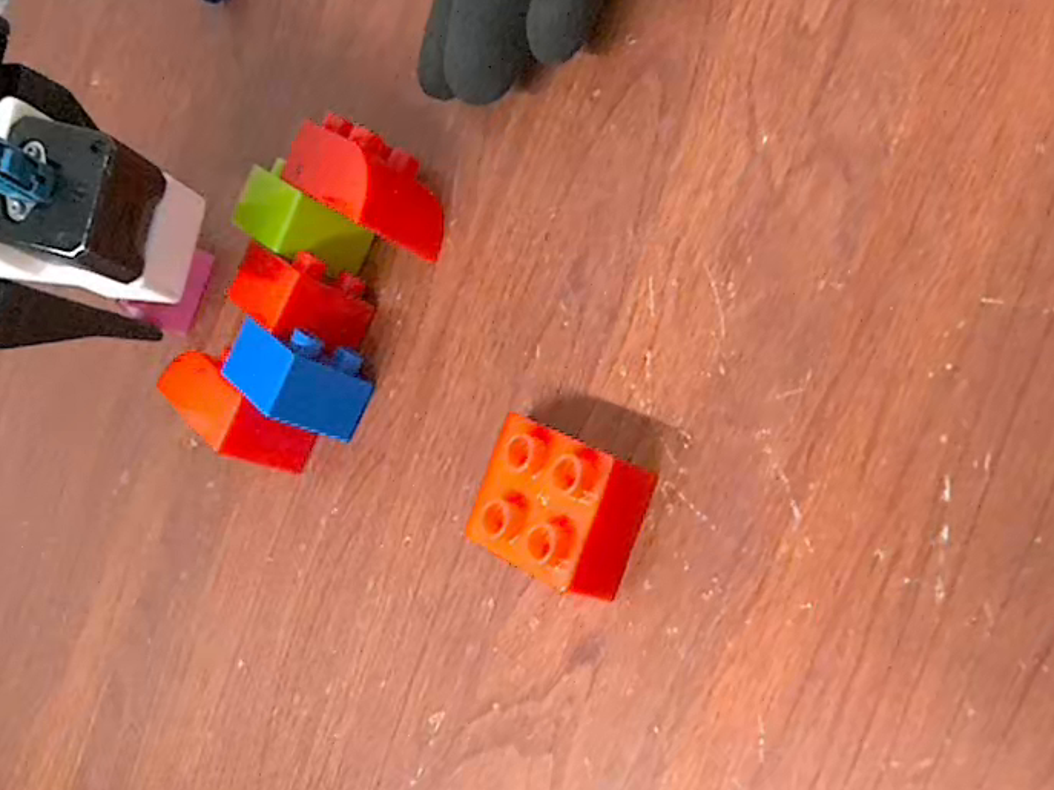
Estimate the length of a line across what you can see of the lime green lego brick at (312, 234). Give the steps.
Physical size ≈ 4.2 cm
Endpoints: (247, 184), (357, 270)
Apparent size = √((357 − 247)² + (270 − 184)²) = 140 px
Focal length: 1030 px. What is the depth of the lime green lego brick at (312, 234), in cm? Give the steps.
Distance = focal length × physical size ÷ apparent size = 1030 × 4.2 ÷ 140 = 30.9 cm
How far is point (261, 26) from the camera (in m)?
0.408
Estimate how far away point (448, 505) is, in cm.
28.7
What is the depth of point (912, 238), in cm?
21.9
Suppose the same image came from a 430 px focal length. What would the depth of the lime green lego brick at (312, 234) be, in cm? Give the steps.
Distance = focal length × physical size ÷ apparent size = 430 × 4.2 ÷ 140 = 12.9 cm
